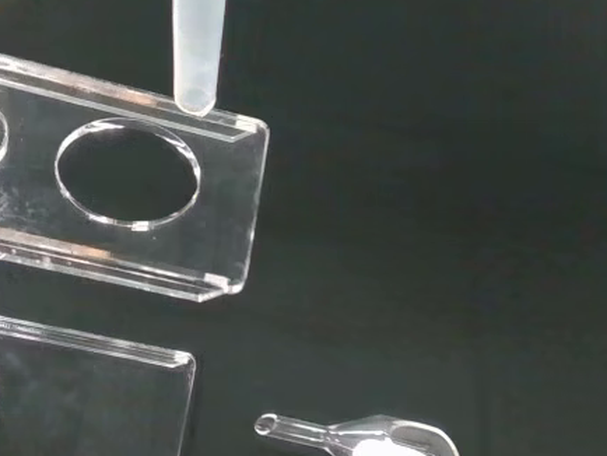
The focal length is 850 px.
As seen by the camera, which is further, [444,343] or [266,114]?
[266,114]

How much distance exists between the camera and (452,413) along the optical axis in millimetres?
474

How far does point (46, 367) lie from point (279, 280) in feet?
0.466

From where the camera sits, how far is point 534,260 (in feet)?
1.851

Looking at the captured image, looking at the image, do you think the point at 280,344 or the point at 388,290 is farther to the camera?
the point at 388,290

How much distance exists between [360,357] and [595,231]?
21.6 cm

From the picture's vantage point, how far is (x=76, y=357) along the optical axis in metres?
0.433

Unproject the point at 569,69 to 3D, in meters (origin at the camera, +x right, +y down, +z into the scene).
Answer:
(0.215, -0.128, 0.710)

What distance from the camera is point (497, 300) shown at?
0.534 metres

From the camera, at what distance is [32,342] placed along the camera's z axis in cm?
43.2

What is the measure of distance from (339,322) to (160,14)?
0.275 meters

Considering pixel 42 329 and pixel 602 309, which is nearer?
pixel 42 329

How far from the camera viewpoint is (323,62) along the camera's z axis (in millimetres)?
637

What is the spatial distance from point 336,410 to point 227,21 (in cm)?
31.9

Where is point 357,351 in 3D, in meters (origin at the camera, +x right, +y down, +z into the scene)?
(0.031, 0.070, 0.482)

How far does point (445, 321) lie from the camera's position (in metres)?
0.513

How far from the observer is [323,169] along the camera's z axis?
0.567 metres
